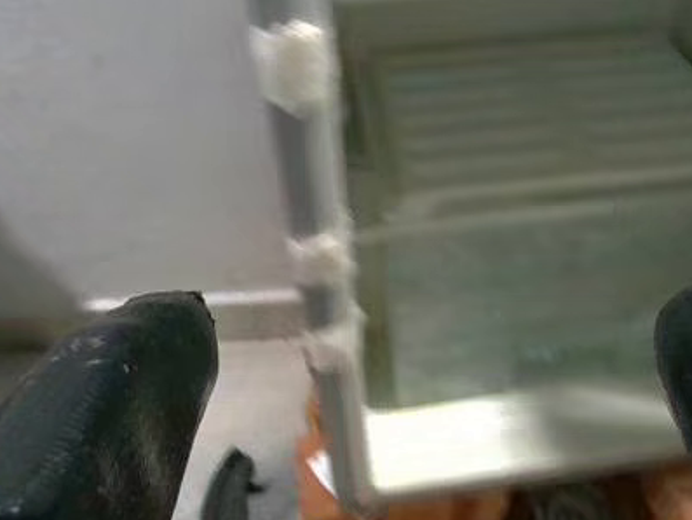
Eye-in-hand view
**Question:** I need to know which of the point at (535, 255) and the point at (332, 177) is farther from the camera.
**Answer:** point at (535, 255)

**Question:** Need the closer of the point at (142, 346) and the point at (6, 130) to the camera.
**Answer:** point at (142, 346)

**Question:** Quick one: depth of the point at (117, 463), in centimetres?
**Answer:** 7.1

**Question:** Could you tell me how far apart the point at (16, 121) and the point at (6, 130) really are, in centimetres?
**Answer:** 1.9

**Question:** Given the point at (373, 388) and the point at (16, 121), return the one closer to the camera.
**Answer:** point at (373, 388)

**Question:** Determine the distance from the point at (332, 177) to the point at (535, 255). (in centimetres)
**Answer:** 23.4

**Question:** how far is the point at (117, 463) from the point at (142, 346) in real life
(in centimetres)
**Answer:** 1.3

